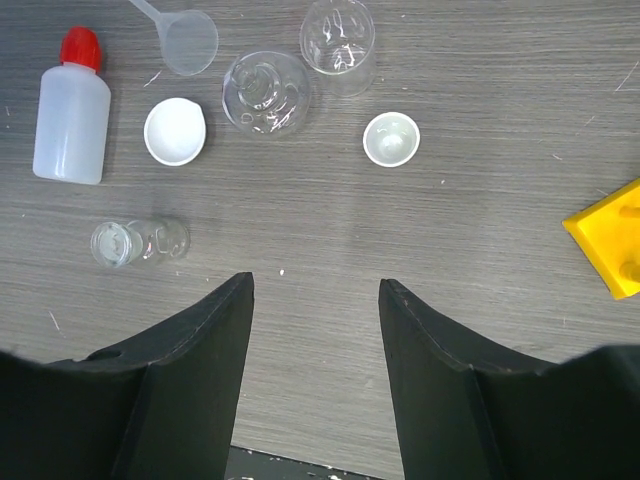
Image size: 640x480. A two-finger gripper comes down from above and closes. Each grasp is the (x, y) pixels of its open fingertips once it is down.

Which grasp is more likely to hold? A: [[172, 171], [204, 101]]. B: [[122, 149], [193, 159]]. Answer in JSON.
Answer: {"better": "A", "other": "finger_hits_object"}

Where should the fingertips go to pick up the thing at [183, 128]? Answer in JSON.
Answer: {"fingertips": [[171, 175], [197, 93]]}

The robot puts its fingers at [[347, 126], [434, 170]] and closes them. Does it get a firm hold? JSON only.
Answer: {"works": true}

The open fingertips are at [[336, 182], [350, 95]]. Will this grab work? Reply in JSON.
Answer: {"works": false, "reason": "misses"}

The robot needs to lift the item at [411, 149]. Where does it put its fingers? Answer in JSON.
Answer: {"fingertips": [[355, 151], [430, 139]]}

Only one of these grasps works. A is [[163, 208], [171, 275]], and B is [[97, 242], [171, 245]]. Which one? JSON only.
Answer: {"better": "B", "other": "slips"}

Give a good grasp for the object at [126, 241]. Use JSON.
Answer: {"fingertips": [[131, 210], [139, 277]]}

